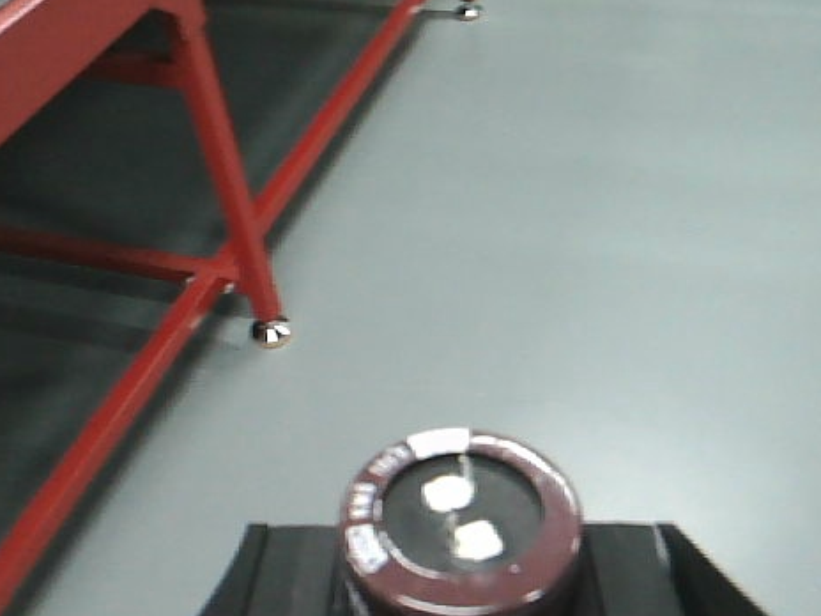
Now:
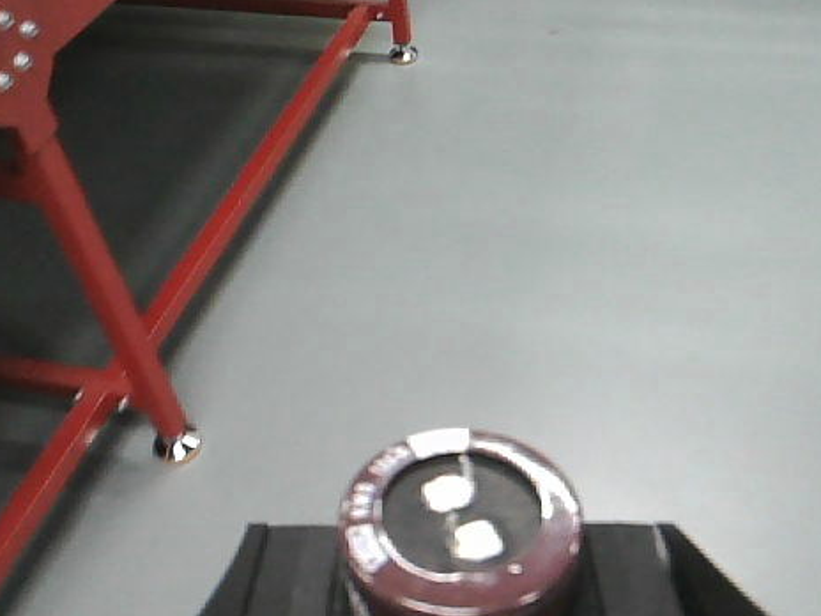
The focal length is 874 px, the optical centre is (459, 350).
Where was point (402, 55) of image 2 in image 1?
[467, 12]
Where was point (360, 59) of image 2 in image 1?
[428, 15]
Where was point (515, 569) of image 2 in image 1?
moved
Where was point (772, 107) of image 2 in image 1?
[819, 65]
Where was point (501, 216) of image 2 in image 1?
[563, 154]
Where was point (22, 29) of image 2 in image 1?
out of view
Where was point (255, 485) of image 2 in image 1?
[340, 370]
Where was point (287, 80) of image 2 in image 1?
[362, 31]
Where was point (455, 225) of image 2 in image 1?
[520, 160]
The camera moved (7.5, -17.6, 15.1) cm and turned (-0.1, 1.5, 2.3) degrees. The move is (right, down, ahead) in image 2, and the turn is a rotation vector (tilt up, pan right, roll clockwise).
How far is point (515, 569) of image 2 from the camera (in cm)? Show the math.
In image 1: it moved, so can't triangulate
Estimated depth ≈ 12.2 cm
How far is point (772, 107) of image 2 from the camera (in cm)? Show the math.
In image 1: (819, 65)
Lens distortion: small
Without the rotation = (819, 65) rotated by (0.1, -1.5, -2.3) degrees = (781, 53)
Shift in y = 53 − 107 = -54 px
Pixels from centre = 53 − 350 = -297 px
Depth = (focal length × move down − pixels from centre × move ahead) / shift = (874 × (-17.6) − (-297) × 15.1) / (-54) = (-15382.4 − (-4484.7)) / (-54) = -10897.7 / (-54) = 201.8 cm
